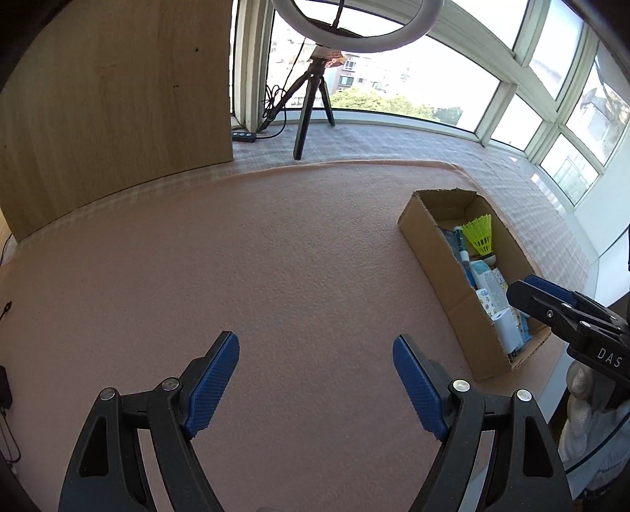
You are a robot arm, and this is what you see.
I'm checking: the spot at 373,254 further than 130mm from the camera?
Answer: yes
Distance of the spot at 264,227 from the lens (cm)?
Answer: 30.2cm
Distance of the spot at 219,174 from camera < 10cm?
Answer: no
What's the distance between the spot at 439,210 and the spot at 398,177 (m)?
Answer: 0.117m
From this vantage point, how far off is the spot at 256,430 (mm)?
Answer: 178mm
